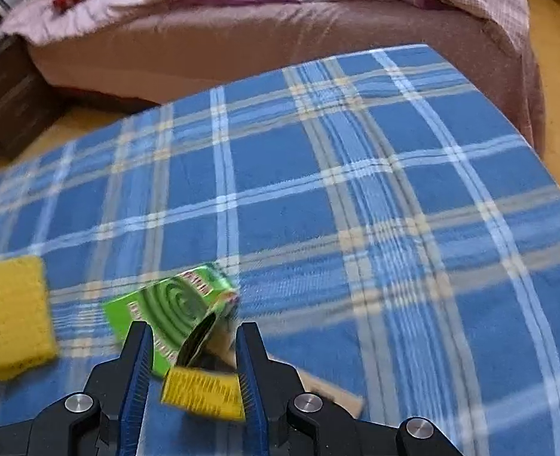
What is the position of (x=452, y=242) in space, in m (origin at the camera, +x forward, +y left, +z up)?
(0.180, -0.091, -0.007)

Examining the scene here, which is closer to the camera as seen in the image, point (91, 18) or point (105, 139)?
point (105, 139)

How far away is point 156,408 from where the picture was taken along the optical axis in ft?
0.499

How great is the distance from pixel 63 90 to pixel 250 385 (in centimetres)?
181.0

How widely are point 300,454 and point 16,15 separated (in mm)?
2030

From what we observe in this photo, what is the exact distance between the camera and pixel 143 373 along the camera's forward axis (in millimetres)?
93

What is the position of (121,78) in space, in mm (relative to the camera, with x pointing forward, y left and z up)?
(1141, 536, 536)

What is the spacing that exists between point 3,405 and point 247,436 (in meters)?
0.153

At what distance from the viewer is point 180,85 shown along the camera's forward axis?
1.026m

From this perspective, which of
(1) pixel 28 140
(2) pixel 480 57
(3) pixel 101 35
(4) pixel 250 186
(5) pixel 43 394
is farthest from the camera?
(1) pixel 28 140

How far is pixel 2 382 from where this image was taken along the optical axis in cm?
16.8

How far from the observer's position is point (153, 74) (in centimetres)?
104.6

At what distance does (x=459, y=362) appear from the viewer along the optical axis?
14.3 cm

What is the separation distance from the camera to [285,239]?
20.0cm

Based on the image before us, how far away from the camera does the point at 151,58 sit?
0.996 m

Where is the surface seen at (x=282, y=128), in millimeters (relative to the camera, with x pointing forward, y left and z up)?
(261, -4, 71)

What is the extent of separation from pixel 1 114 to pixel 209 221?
1.696 meters

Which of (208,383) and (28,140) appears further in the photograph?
(28,140)

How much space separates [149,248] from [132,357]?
0.133 m

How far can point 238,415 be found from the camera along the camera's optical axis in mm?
123

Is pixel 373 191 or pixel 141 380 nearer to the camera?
pixel 141 380

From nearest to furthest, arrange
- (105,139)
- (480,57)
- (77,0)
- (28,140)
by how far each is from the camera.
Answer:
(105,139) → (480,57) → (77,0) → (28,140)

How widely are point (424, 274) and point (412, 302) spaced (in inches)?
0.65
